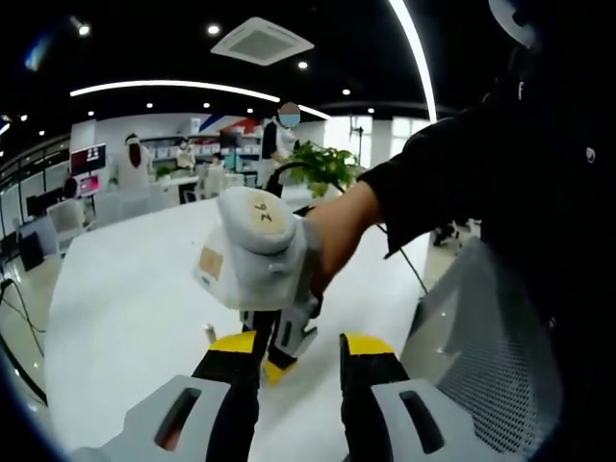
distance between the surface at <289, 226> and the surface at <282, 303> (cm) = 5.1
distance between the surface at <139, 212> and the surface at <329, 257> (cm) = 242.6
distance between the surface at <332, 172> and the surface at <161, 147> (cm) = 520.6
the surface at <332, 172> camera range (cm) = 88.3
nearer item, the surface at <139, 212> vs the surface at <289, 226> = surface at <289, 226>
